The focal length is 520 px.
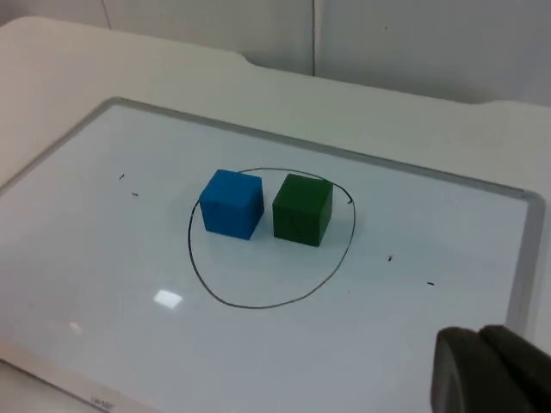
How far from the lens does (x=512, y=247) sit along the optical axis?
0.525 m

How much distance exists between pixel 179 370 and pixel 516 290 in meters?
0.311

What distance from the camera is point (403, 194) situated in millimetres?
587

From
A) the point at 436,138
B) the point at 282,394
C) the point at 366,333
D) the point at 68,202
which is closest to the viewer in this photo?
the point at 282,394

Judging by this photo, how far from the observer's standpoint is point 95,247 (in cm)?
54.5

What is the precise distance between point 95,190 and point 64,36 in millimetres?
445

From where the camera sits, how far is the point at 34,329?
1.553 ft

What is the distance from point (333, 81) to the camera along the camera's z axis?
778 mm

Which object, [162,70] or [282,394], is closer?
[282,394]

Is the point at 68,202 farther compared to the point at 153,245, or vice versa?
the point at 68,202

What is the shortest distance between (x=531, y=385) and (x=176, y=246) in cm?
47.0

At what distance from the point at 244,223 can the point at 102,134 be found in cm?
28.5

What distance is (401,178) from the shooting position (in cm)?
60.7

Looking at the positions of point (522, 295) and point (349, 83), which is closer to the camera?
point (522, 295)

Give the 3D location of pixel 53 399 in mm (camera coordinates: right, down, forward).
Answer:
(-178, 144, 427)

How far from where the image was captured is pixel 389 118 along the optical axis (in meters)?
0.702

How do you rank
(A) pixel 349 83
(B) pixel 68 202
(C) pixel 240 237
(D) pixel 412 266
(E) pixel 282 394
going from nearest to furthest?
(E) pixel 282 394
(D) pixel 412 266
(C) pixel 240 237
(B) pixel 68 202
(A) pixel 349 83

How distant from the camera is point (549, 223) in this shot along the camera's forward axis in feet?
1.808

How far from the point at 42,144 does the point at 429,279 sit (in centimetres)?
50.7

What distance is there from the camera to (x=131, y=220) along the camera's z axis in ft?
1.876

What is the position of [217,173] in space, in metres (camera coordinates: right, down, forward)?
(-0.059, -0.050, 0.540)

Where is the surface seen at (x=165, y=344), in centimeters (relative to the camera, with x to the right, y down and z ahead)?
(-9.4, 10.7, 45.6)

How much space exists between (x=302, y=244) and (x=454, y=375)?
1.418ft
